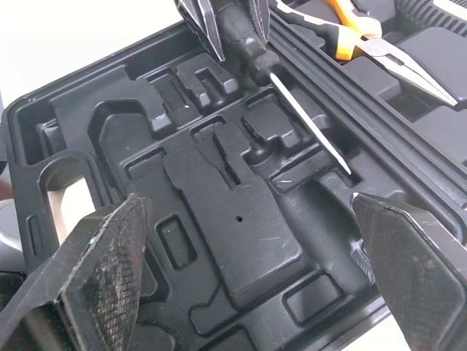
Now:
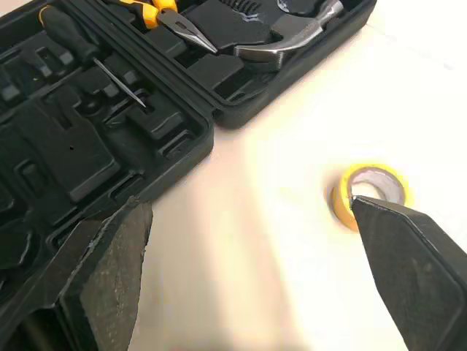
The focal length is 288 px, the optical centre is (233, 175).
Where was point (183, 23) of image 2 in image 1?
[398, 57]
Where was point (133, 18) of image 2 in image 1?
[322, 44]
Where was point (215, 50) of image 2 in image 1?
[454, 102]
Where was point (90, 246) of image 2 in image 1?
on the gripper
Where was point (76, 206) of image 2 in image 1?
[237, 310]
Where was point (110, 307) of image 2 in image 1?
on the gripper
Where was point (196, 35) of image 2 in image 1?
[422, 76]
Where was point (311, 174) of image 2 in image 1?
out of view
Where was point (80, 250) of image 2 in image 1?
on the gripper
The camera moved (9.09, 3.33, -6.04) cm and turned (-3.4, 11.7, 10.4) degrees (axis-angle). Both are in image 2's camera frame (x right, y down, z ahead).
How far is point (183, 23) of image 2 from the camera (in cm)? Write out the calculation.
Match in image 1: (398, 57)
Lens distortion: small
Corrected for the turn = (398, 57) rotated by (3.4, -11.7, -10.4) degrees = (308, 26)
Shift in x = 308 − 183 = 125 px
Pixels from centre = 308 − 233 = 75 px
Depth = (focal length × move right − pixels from centre × move ahead) ÷ shift = (288 × 9.09 − 75 × (-6.04)) ÷ 125 = (2617.92 − (-453)) ÷ 125 = 3070.92 ÷ 125 = 24.6 cm
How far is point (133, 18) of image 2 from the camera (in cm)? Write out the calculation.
Match in image 1: (322, 44)
Lens distortion: small
Corrected for the turn = (322, 44) rotated by (3.4, -11.7, -10.4) degrees = (236, 19)
Shift in x = 236 − 133 = 103 px
Pixels from centre = 236 − 233 = 3 px
Depth = (focal length × move right − pixels from centre × move ahead) ÷ shift = (288 × 9.09 − 3 × (-6.04)) ÷ 103 = (2617.92 − (-18.12)) ÷ 103 = 2636.04 ÷ 103 = 25.6 cm
